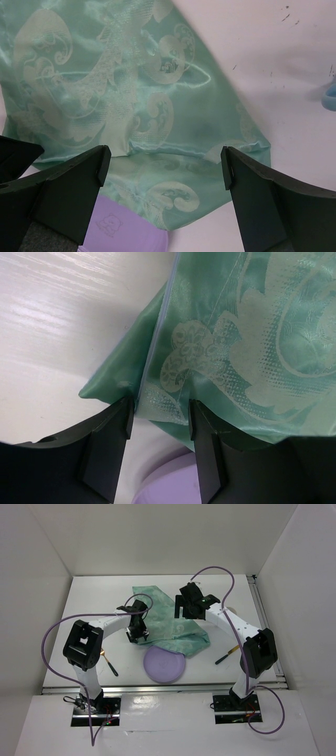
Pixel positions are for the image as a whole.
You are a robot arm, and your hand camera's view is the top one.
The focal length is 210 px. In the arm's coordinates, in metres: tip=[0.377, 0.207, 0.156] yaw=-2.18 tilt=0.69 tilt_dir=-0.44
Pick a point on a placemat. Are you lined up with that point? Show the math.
Placemat: pixel (105, 78)
Going straight down, the gripper lands at: (182, 120)
Error right in the image ≈ -0.107 m
Error up in the image ≈ 0.055 m
Image right, in the arm's axes = (cos(yaw), sin(yaw)) = (cos(-2.18), sin(-2.18)) = (-0.572, -0.820)
Image up, in the arm's axes = (-sin(yaw), cos(yaw)) = (0.820, -0.572)
Move = error right * image right + error up * image up = -0.107 * (-0.572, -0.820) + 0.055 * (0.820, -0.572) = (0.106, 0.056) m
Goal = tip + move = (0.377, 0.207) + (0.106, 0.056) = (0.483, 0.263) m
Length of the move = sqrt(0.106^2 + 0.056^2) = 0.120 m
Lined up (within 0.02 m)? 0.120 >= 0.02, so no
